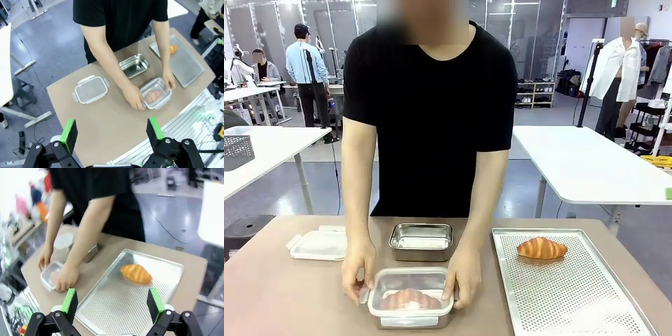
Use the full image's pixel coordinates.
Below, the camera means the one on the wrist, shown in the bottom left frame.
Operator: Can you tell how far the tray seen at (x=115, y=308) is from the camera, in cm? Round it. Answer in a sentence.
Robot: The depth of the tray seen at (x=115, y=308) is 45 cm.
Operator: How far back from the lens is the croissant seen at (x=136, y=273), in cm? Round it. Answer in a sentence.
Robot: In this image, the depth of the croissant seen at (x=136, y=273) is roughly 48 cm.
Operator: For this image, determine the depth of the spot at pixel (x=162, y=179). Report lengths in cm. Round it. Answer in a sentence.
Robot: The spot at pixel (x=162, y=179) appears at a camera distance of 383 cm.
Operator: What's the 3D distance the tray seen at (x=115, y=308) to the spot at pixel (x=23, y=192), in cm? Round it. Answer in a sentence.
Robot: From the tray seen at (x=115, y=308) to the spot at pixel (x=23, y=192) it is 411 cm.
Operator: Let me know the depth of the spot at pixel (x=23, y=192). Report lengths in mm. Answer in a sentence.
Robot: The spot at pixel (x=23, y=192) has a depth from the camera of 2804 mm.
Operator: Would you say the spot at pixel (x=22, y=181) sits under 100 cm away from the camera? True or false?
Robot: False.
